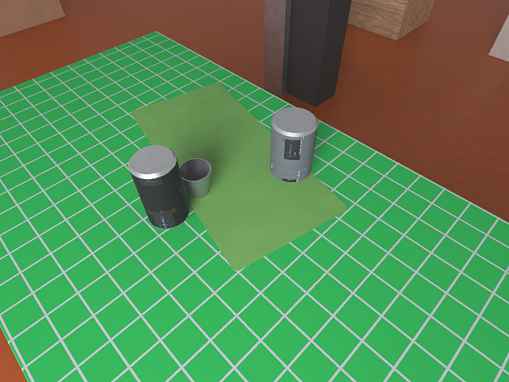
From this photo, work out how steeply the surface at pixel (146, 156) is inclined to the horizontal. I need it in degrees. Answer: 0
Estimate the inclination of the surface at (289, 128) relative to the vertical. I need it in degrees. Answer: 89
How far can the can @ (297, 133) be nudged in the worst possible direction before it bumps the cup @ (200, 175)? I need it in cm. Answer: 10
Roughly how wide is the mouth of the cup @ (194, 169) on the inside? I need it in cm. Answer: 5
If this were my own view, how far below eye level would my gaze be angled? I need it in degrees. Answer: 49
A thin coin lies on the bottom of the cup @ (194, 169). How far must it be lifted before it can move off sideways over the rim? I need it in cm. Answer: 5
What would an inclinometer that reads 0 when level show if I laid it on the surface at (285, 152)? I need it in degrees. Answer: 90
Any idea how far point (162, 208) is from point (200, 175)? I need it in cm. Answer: 12
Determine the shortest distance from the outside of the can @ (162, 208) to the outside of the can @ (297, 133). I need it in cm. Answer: 16
